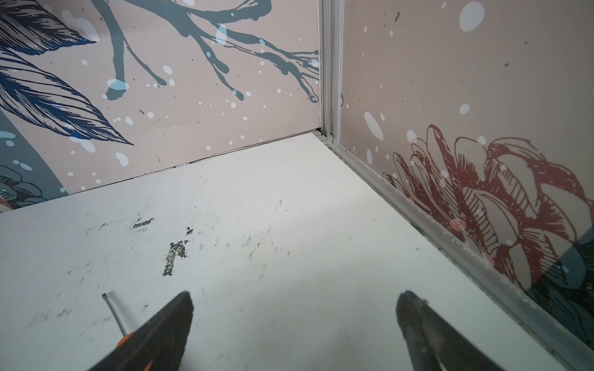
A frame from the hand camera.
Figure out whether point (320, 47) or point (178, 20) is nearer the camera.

point (178, 20)

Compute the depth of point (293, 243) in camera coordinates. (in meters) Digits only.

0.253

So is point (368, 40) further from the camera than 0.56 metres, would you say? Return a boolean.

false

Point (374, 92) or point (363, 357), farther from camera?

point (374, 92)

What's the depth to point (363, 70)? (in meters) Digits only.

0.374

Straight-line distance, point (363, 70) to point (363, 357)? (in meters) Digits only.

0.387

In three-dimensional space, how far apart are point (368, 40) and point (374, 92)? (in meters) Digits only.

0.077

